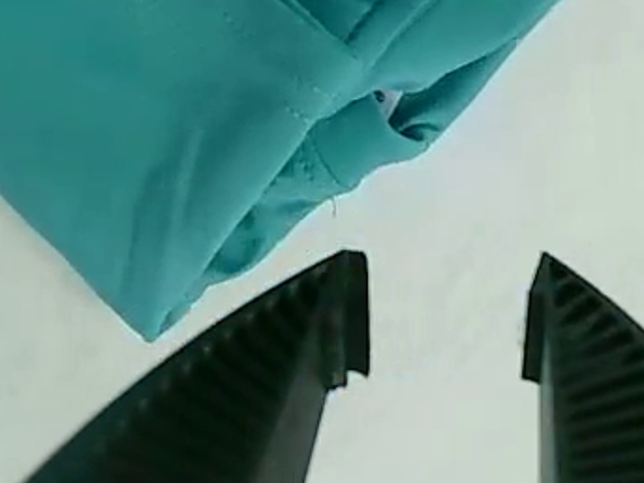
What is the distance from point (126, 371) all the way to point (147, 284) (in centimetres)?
3.0

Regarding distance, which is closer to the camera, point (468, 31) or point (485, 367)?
point (468, 31)

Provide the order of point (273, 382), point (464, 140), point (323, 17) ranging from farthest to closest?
point (464, 140) → point (323, 17) → point (273, 382)

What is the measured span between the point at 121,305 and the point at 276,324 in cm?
10.2

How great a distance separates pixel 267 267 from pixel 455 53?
0.074m

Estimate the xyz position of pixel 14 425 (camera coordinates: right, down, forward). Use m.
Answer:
(-0.075, 0.044, 0.223)

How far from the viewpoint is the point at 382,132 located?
199 mm

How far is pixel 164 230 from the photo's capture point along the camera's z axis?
0.198 meters

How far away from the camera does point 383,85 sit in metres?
0.189

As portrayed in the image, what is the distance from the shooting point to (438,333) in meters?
0.235

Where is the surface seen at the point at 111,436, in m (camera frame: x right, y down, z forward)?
(-0.022, 0.020, 0.096)

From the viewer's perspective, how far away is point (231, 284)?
22.0cm

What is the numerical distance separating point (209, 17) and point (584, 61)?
10.0 cm

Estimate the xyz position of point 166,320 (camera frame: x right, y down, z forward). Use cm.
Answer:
(-3.7, 1.9, 21.3)

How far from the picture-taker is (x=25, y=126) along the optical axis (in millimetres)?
195

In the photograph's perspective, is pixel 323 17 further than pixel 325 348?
Yes

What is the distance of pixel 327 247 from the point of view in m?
0.221

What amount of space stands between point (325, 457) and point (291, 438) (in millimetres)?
139

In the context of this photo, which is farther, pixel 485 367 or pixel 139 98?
pixel 485 367

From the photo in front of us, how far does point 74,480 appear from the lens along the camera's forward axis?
8.9cm

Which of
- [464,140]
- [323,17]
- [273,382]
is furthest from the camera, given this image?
[464,140]

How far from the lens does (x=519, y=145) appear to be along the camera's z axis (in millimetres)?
220
